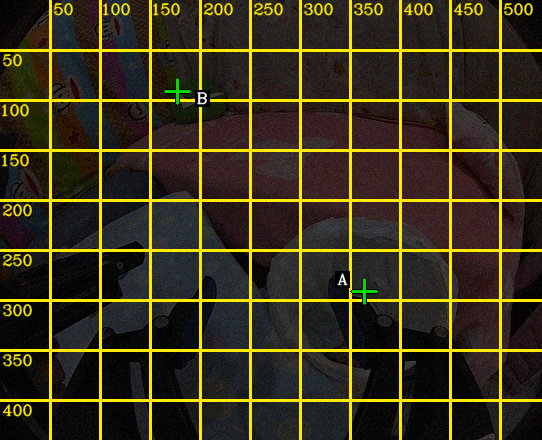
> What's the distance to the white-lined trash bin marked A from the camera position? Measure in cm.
39.5
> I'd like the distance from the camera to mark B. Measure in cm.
98.6
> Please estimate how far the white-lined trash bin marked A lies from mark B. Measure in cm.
137.2
